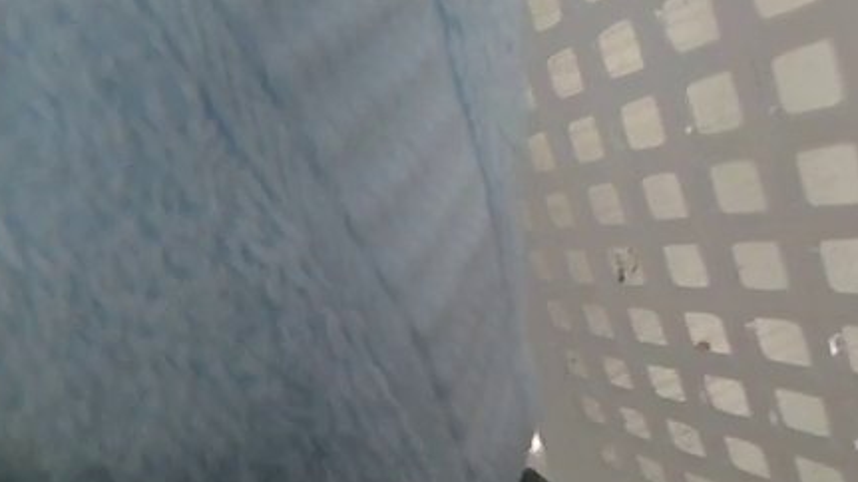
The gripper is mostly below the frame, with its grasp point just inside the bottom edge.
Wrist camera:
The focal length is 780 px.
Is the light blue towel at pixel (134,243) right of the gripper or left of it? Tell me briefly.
It's left for the light blue towel.

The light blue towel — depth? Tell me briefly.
84 millimeters.

